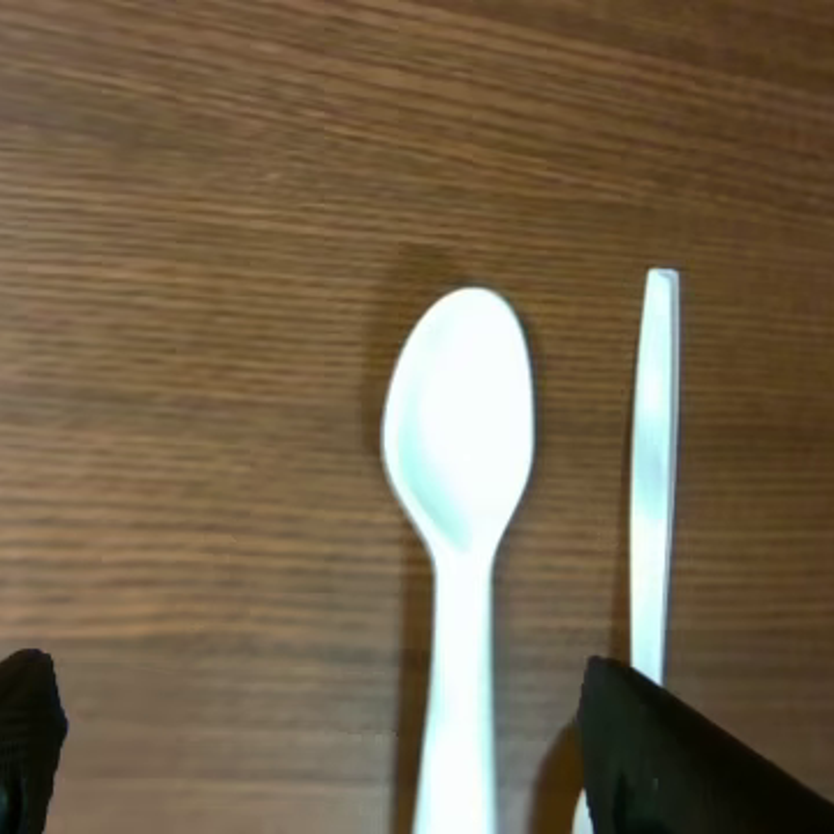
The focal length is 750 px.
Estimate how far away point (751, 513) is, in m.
0.183
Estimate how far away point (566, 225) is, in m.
0.172
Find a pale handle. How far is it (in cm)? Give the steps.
Position in the image: (455, 786)
Edges: (429, 693), (492, 693)
Span in the image = 492 - 429 = 63 px
Actual span ≈ 1.4 cm
Depth = focal length * actual span / span in the image = 750 * 1.4 / 63 = 16.7 cm
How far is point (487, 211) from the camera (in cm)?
16.9
